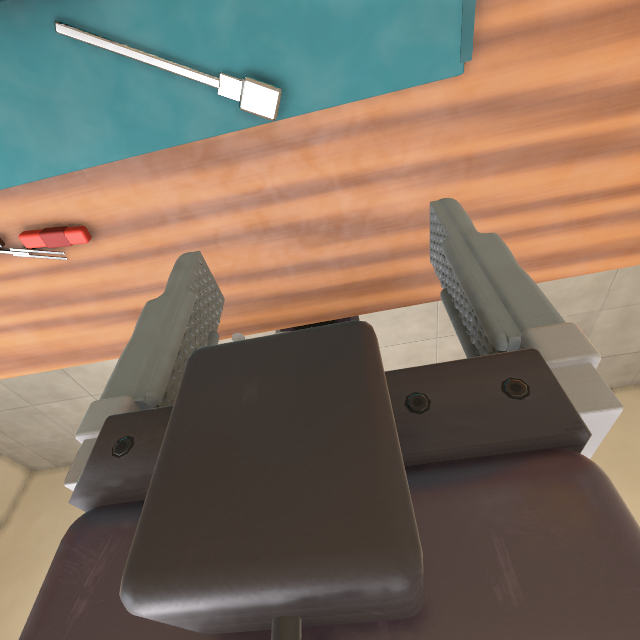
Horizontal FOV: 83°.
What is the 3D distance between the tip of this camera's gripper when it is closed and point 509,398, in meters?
0.106

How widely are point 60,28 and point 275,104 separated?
0.571 feet

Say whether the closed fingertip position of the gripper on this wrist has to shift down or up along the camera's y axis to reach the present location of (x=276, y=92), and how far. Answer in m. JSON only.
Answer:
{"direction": "up", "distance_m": 0.171}

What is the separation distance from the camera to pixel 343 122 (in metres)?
0.349

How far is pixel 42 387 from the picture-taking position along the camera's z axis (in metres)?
1.796

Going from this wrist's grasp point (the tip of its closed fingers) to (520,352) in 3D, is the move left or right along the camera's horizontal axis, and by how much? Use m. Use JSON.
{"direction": "right", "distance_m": 0.041}

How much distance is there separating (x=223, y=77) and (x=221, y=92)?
0.46 inches

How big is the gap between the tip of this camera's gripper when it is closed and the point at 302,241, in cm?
29.1

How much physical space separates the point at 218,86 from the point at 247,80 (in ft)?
0.090

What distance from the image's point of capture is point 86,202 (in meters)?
0.395

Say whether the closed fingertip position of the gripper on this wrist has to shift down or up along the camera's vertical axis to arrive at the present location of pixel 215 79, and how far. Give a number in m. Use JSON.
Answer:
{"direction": "up", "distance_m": 0.180}

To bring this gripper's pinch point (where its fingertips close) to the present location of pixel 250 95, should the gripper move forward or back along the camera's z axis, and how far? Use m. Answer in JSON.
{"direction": "forward", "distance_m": 0.162}

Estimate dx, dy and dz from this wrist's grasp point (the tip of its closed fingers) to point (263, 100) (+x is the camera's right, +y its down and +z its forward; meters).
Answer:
(-0.049, -0.167, 0.165)

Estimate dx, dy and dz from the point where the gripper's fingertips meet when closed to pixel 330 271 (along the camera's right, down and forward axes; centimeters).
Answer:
(1.5, -3.5, 31.4)

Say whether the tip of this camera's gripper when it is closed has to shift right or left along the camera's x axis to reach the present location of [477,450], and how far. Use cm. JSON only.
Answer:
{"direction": "right", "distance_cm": 2.7}

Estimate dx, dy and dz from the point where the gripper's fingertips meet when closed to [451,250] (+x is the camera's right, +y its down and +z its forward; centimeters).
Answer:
(4.4, 0.6, -3.9)

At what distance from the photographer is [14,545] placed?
6.752 feet

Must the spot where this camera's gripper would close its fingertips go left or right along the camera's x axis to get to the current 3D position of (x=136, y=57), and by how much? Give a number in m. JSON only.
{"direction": "left", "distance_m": 0.152}

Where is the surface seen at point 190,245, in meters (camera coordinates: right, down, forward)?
(-0.157, -0.090, 0.436)

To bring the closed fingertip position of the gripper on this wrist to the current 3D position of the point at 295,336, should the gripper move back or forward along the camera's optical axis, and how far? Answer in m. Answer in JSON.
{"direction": "back", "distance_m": 0.099}
